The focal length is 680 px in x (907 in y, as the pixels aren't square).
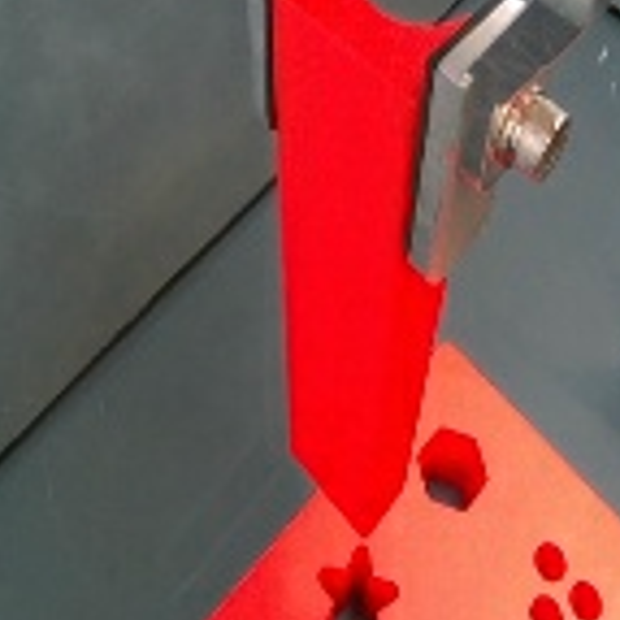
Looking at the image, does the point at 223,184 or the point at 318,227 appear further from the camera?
the point at 223,184

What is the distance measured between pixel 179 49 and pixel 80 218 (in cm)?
10.6

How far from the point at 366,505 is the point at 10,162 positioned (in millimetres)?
280

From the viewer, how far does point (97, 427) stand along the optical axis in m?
0.407

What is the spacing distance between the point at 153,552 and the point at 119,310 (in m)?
0.119

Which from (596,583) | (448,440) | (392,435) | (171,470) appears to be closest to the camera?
(392,435)

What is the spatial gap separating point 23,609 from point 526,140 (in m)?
0.346

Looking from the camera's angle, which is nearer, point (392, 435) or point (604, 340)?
point (392, 435)

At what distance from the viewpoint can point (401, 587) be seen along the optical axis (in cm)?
31.3

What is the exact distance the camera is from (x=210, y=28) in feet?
1.482

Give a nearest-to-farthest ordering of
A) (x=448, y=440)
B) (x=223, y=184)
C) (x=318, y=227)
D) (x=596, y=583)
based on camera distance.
1. (x=318, y=227)
2. (x=596, y=583)
3. (x=448, y=440)
4. (x=223, y=184)

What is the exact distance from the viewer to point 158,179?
1.439ft

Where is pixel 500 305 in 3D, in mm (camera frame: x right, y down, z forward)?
(124, -2, 440)

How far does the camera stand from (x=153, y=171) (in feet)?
1.432

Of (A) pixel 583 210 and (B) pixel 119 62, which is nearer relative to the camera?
(B) pixel 119 62

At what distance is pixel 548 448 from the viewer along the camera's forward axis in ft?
1.120

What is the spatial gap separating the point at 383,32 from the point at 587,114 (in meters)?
0.447

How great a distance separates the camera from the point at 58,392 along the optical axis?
1.342 feet

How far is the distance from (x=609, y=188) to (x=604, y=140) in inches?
1.46

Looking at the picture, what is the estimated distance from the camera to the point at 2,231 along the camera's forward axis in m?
0.386

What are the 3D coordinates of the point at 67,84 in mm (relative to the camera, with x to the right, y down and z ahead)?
(-144, -101, 403)

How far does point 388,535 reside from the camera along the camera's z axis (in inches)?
12.75

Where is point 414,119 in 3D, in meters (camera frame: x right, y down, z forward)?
(0.018, -0.025, 0.117)
